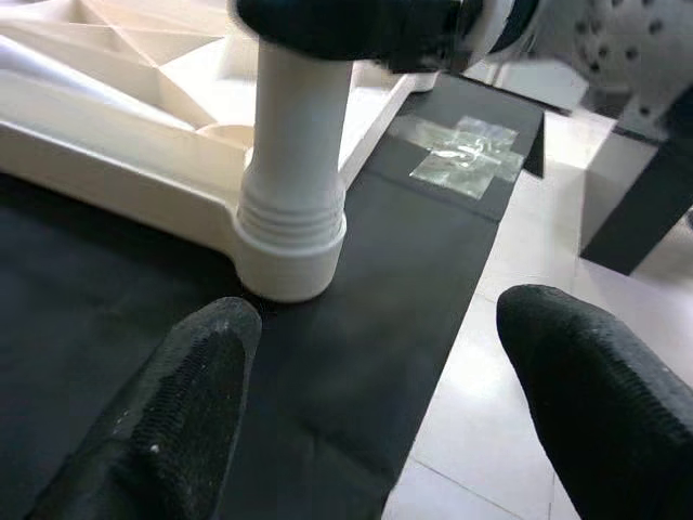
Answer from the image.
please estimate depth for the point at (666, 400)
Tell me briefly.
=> The point at (666, 400) sits about 6.0 centimetres away.
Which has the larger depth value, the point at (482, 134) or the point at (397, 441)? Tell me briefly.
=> I think the point at (482, 134).
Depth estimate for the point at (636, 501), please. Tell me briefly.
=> The camera is 6.1 centimetres from the point at (636, 501).
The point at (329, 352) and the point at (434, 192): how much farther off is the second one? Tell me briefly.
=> The point at (434, 192) sits 13.7 centimetres further back.
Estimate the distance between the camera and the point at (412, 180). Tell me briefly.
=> Roughly 38.1 centimetres from the viewpoint.
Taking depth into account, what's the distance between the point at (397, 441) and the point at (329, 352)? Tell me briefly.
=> Around 5.7 centimetres.
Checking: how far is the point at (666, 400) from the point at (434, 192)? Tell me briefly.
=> Just about 32.0 centimetres.
